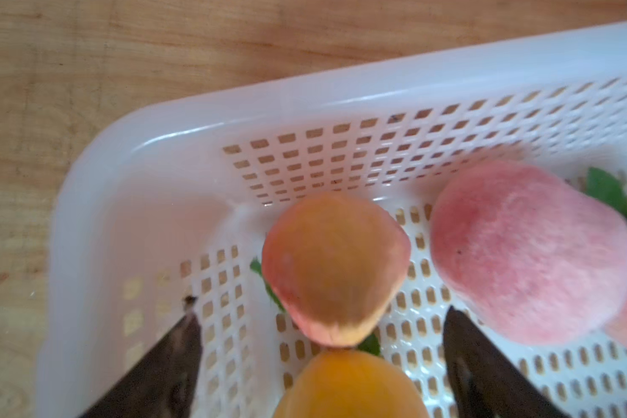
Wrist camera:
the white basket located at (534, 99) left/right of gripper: right
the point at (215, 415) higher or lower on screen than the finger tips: lower
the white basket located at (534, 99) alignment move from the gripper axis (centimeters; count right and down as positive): 8.6, -6.0
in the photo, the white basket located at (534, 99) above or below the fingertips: above
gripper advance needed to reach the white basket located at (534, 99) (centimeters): 4.6
